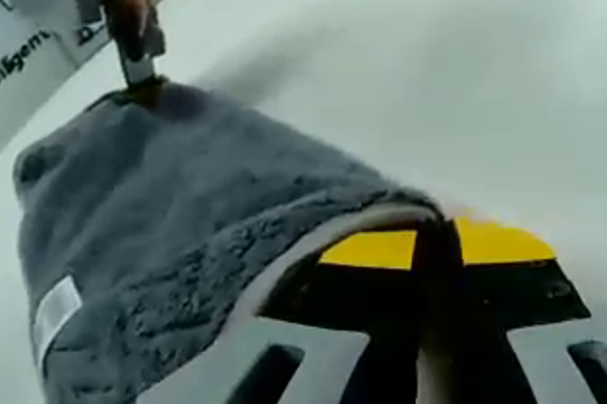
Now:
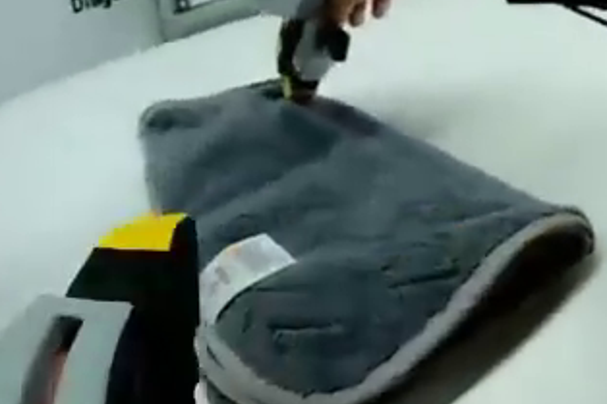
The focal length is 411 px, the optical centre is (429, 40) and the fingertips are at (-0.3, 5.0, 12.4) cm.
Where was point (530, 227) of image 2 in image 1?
[318, 232]
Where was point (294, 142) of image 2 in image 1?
[120, 155]
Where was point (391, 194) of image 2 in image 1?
[190, 194]
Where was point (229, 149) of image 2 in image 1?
[70, 182]
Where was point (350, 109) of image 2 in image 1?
[189, 91]
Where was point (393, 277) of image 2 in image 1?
[146, 323]
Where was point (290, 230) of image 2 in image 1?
[99, 267]
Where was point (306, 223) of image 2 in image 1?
[112, 254]
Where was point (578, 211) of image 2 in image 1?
[416, 196]
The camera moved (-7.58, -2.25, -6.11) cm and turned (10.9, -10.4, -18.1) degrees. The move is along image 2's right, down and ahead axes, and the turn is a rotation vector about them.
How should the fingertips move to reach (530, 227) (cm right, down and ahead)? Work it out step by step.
Match in image 1: (318, 232)
Lens distortion: too large to triangulate
Depth by eye ~ 15.0 cm
Right of the camera ~ 4.1 cm
Down from the camera ~ 7.6 cm
From the fingertips = (right, down, depth) - fingertips = (4.1, 7.6, 15.0) - (-0.3, 5.0, 12.4) = (4.4, 2.6, 2.6) cm
Is that point where the fingertips would close? no
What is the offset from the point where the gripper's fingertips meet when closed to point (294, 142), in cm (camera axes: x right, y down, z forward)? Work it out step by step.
Match in image 1: (120, 155)
Lens distortion: too large to triangulate
Depth by eye ~ 27.2 cm
Right of the camera ~ -9.5 cm
Down from the camera ~ 7.2 cm
From the fingertips = (right, down, depth) - fingertips = (-9.5, 7.2, 27.2) - (-0.3, 5.0, 12.4) = (-9.2, 2.2, 14.8) cm
Is that point where the fingertips would close? no
